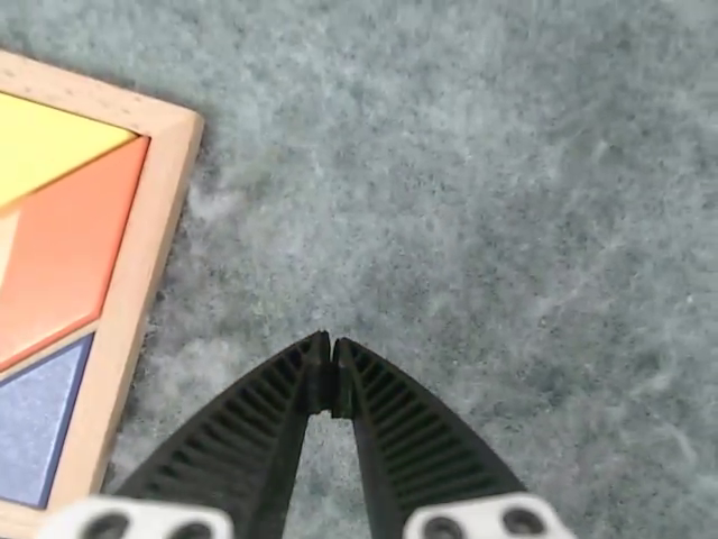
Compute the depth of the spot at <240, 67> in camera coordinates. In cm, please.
Roughly 14.3 centimeters from the viewpoint.

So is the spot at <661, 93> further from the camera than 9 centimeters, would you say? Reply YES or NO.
YES

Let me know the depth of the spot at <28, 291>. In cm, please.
Around 13.2 centimeters.

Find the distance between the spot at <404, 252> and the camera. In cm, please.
Estimated at 14.9 centimeters.

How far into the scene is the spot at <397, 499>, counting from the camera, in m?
Estimated at 0.080 meters.

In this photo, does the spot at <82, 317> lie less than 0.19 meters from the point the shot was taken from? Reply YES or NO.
YES

